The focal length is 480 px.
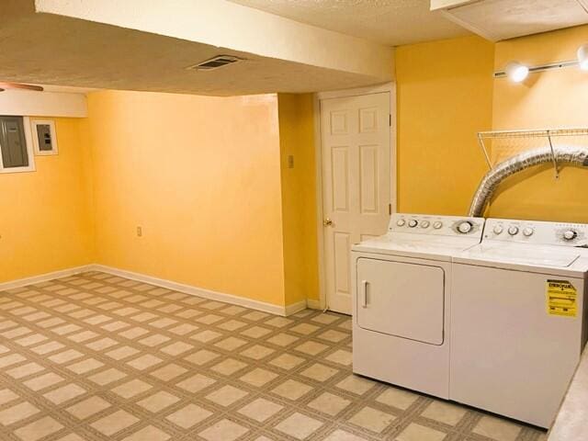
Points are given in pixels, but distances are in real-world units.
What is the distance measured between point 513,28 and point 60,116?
5419 mm

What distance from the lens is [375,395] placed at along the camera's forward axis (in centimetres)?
303

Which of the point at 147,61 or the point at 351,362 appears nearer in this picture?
the point at 147,61

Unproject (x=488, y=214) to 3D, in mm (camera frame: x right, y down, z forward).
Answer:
(1354, -42, 3330)

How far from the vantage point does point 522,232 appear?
9.64 feet

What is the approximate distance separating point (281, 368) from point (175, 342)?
3.52 ft

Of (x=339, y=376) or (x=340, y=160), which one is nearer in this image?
(x=339, y=376)

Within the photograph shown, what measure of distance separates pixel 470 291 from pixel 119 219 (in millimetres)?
4744

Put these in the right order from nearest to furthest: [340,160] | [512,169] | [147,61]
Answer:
[147,61]
[512,169]
[340,160]

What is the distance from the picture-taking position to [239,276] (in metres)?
4.84

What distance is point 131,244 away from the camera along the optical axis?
602 centimetres

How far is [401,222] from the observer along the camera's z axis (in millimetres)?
3484

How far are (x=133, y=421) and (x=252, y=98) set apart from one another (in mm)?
2889

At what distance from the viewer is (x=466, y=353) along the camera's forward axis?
2.76 meters

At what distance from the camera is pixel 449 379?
9.35 feet

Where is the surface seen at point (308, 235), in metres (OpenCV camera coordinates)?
(0.14, 0.15, 4.65)

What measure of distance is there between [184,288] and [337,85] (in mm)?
2879

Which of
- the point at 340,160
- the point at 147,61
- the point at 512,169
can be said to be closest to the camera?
the point at 147,61

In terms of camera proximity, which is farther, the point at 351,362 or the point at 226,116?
the point at 226,116

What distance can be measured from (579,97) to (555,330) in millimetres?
1407

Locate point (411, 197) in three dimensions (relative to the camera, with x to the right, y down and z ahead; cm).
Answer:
(95, -19, 389)

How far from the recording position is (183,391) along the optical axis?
3.17 meters

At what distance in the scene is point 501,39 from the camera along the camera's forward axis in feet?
10.1
